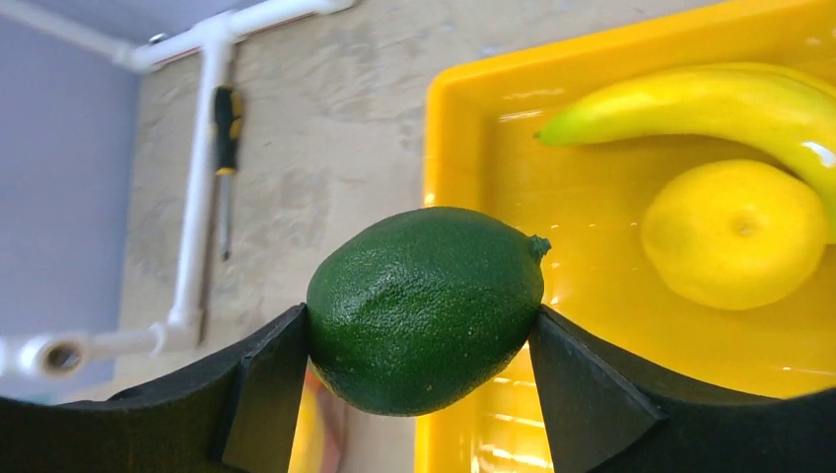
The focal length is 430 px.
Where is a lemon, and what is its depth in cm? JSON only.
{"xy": [735, 234], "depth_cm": 19.2}
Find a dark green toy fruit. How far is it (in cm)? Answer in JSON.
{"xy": [424, 306], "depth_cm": 11.7}
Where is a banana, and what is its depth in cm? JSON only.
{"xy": [711, 98], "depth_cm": 20.3}
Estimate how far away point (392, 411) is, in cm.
12.6
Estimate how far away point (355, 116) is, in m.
0.409
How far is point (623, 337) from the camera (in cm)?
27.3
